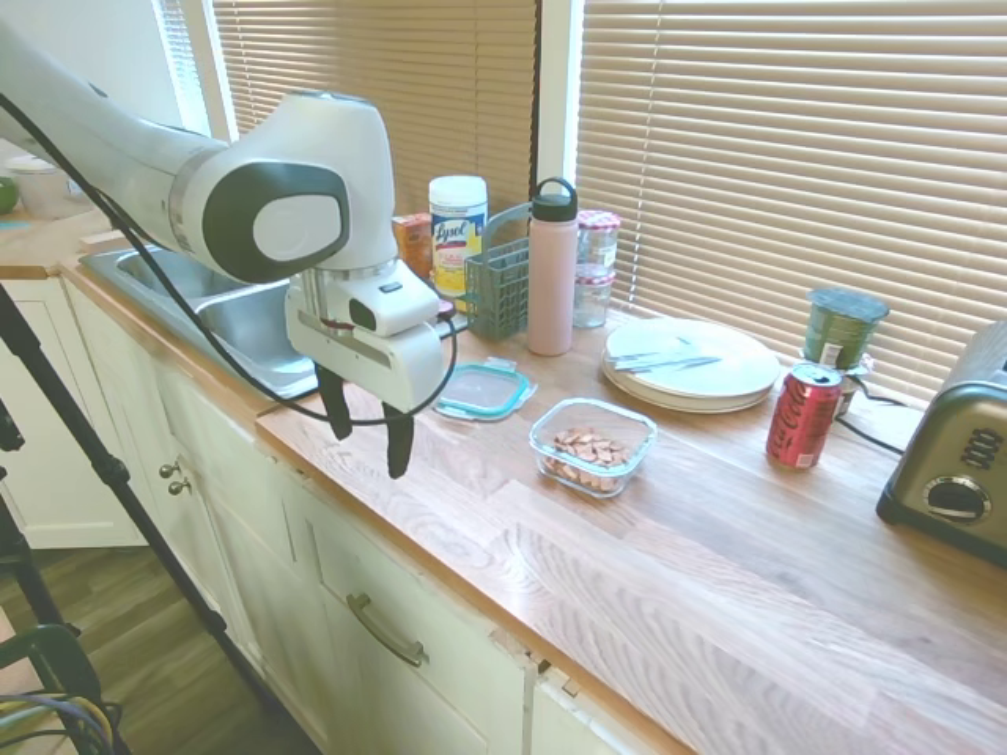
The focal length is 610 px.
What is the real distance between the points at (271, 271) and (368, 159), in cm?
11.9
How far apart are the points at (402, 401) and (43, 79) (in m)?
0.329
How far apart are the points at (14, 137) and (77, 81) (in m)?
0.055
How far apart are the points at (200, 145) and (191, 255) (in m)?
0.079
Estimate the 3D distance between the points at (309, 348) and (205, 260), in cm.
18.7
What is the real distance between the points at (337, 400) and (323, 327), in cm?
8.9
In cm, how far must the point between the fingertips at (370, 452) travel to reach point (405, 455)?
5.4
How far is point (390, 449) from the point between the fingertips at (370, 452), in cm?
6.1
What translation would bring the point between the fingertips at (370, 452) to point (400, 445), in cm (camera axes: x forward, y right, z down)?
-4.9, 4.0, -1.2
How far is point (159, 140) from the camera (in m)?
0.458
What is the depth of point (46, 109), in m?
0.393
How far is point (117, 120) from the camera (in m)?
0.434
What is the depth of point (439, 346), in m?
0.534
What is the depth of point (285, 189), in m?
0.414
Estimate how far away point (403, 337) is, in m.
0.512
